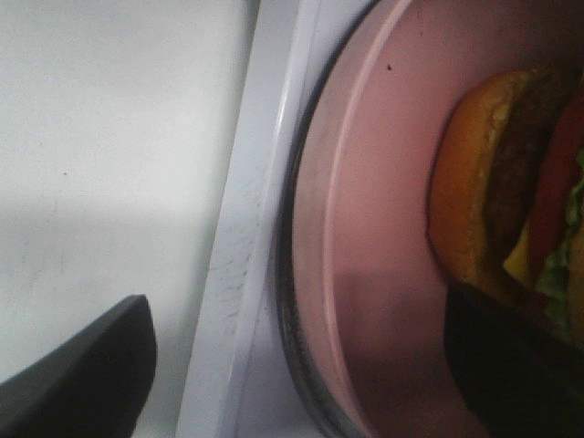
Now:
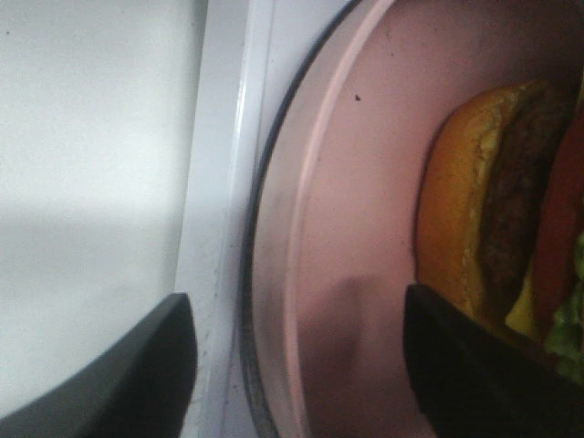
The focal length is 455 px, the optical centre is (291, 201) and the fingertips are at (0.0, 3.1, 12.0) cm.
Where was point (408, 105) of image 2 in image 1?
[432, 80]
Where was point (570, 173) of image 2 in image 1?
[568, 137]
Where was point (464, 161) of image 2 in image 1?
[478, 129]
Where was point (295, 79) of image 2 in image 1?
[339, 44]
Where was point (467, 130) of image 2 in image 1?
[482, 101]
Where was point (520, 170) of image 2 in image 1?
[525, 136]
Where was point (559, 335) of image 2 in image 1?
[549, 277]
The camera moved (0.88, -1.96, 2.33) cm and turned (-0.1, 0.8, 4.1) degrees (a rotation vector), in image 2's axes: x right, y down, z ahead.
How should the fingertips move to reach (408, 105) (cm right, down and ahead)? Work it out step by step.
Same point in image 1: (432, 80)
Lens distortion: small
Without the rotation = (432, 80) rotated by (0.1, -0.8, -4.1) degrees = (416, 70)
Parallax in y = 70 - 105 = -35 px
Pixels from centre = 70 - 201 = -131 px
Depth = (focal length × move down - pixels from centre × move ahead) / parallax = (455 × (-1.96) - (-131) × 2.33) / (-35) = (-891.8 - (-305.23)) / (-35) = -586.57 / (-35) = 16.8 cm
Right of the camera = (x - centre x) × depth / focal length = (408 - 291) × 16.8 / 455 = 4.3 cm
Down from the camera = (y - centre y) × depth / focal length = (105 - 201) × 16.8 / 455 = -3.5 cm
From the fingertips = (right, down, depth) - fingertips = (4.3, -3.5, 16.8) - (0.0, 3.1, 12.0) = (4.3, -6.6, 4.8) cm
Is that point where the fingertips would close? no
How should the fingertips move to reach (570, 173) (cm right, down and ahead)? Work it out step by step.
Same point in image 1: (568, 137)
Lens distortion: small
Without the rotation = (568, 137) rotated by (0.1, -0.8, -4.1) degrees = (554, 117)
Parallax in y = 117 - 173 = -56 px
Pixels from centre = 117 - 201 = -84 px
Depth = (focal length × move down - pixels from centre × move ahead) / parallax = (455 × (-1.96) - (-84) × 2.33) / (-56) = (-891.8 - (-195.72)) / (-56) = -696.08 / (-56) = 12.4 cm
Right of the camera = (x - centre x) × depth / focal length = (570 - 291) × 12.4 / 455 = 7.6 cm
Down from the camera = (y - centre y) × depth / focal length = (173 - 201) × 12.4 / 455 = -0.8 cm
From the fingertips = (right, down, depth) - fingertips = (7.6, -0.8, 12.4) - (0.0, 3.1, 12.0) = (7.6, -3.9, 0.4) cm
Is that point where the fingertips would close? no
